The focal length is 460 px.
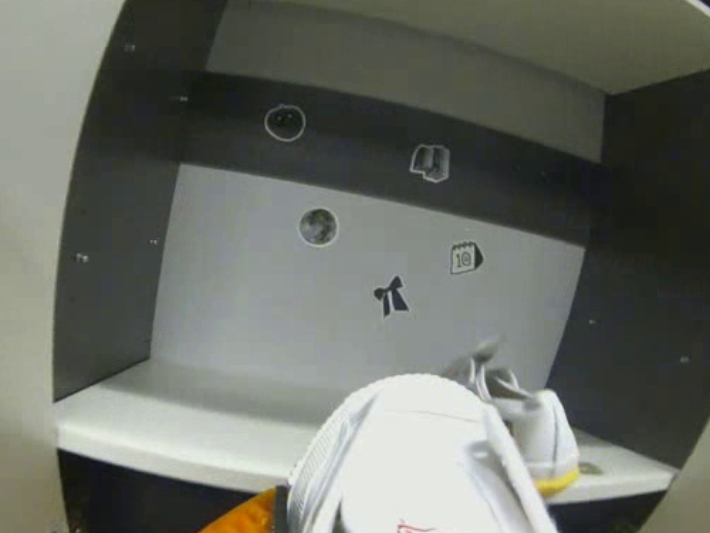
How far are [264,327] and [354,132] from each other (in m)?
0.244

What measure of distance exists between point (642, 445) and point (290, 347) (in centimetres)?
37.0

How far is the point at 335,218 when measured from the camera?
447 millimetres

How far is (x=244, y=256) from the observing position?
442mm

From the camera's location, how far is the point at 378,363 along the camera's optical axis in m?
0.487

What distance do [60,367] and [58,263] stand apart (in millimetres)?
69

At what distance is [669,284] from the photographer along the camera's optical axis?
34.7 centimetres

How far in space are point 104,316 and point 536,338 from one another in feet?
1.487

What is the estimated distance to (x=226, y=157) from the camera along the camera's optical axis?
425 mm

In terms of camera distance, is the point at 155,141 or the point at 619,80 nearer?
the point at 155,141

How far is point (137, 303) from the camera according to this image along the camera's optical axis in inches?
13.79

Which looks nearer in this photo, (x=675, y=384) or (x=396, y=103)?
(x=675, y=384)

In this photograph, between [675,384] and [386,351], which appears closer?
[675,384]

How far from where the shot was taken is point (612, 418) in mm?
370

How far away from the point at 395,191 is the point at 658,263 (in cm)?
27.7

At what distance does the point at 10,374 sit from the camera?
153 millimetres

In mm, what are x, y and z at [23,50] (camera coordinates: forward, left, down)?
(118, 121, -95)

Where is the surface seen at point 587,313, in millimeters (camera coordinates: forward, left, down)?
(462, -262, 56)

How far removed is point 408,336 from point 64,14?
0.444 meters

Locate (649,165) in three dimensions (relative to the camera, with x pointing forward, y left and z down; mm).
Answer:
(397, -313, -123)

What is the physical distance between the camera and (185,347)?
448mm
